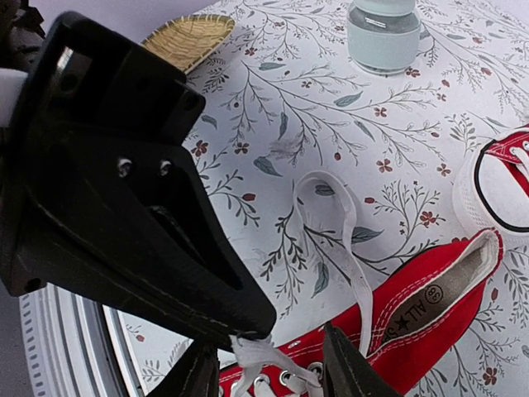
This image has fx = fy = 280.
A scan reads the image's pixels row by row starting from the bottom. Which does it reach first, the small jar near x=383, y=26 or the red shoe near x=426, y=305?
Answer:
The red shoe
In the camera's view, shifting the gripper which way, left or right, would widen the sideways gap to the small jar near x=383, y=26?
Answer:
Left
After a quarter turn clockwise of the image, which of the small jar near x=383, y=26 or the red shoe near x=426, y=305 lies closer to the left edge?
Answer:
The red shoe
